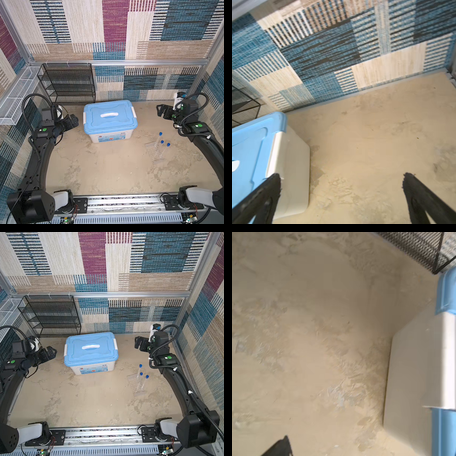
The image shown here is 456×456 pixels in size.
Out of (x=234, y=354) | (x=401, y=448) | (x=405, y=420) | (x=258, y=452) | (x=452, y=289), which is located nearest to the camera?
(x=452, y=289)

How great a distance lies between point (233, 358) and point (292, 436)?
13.6cm

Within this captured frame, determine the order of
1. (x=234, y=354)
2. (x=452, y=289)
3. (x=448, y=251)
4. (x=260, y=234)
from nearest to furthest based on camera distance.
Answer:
(x=452, y=289) → (x=234, y=354) → (x=260, y=234) → (x=448, y=251)

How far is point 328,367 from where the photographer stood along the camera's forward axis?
31.5 cm

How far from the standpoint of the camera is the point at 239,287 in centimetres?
31.4

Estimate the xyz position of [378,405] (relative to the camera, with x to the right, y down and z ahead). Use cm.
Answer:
(6.4, 10.6, 32.0)

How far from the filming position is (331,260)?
0.37 meters

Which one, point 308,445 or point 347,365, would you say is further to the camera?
point 347,365

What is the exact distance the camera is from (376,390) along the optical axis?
32.5 cm

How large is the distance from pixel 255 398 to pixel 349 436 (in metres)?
0.15

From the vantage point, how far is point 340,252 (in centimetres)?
38.0

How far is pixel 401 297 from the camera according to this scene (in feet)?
1.29

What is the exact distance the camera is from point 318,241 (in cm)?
37.2

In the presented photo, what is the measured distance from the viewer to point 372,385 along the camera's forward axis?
32.5cm

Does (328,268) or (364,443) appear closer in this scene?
(364,443)

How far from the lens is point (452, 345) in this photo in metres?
0.17

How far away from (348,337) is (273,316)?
127mm

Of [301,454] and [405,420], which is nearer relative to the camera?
[405,420]

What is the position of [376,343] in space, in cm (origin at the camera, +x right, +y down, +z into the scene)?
(6.5, -0.1, 34.8)

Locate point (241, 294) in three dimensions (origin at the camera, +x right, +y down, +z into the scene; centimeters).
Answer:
(-15.6, -7.2, 31.2)

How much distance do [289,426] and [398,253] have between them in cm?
41.1

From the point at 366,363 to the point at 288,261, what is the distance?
0.732ft

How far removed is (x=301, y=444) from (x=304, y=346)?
143 millimetres
